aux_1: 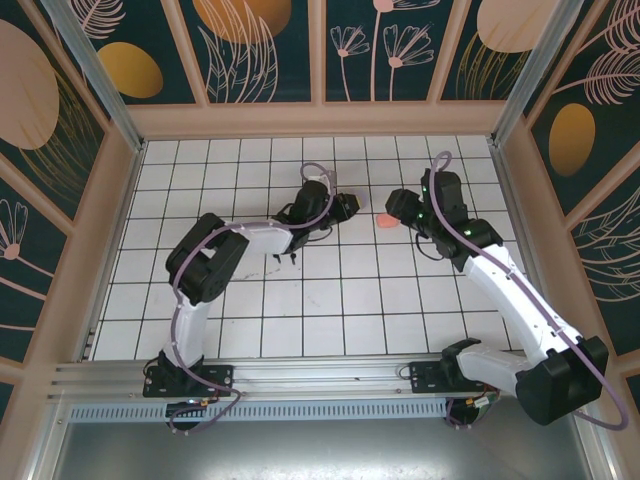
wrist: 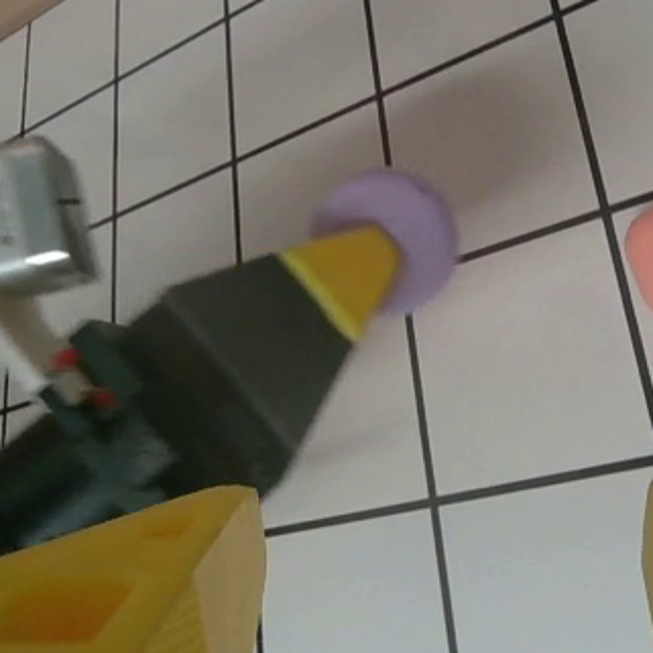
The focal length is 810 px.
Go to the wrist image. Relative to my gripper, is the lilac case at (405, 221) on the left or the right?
Pretty sure it's left.
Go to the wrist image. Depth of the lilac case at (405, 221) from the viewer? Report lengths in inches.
The camera is 10.4 inches from the lilac case at (405, 221).
